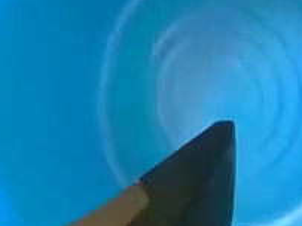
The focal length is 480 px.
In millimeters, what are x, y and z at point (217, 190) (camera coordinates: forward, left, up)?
(85, -12, -14)

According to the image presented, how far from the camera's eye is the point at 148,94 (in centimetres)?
15.4

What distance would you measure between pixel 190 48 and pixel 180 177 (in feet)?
0.242

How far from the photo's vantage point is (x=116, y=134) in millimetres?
155

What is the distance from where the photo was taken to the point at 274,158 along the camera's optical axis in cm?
13.8

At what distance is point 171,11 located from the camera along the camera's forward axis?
0.470 ft

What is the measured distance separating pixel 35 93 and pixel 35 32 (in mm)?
16

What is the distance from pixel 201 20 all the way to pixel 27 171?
2.41 inches

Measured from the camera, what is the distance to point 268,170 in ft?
0.455

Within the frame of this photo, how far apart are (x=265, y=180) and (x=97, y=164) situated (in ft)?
0.162

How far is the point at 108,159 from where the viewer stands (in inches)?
6.02

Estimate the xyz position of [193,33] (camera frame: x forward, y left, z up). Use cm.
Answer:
(14.3, -1.3, 2.3)

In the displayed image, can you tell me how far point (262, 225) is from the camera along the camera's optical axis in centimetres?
13.9

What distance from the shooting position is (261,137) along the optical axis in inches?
5.50

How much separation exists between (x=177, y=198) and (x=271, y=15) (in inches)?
3.02

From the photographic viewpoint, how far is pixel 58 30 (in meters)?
0.139

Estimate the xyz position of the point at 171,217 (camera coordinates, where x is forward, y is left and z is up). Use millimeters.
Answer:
(65, -3, -14)
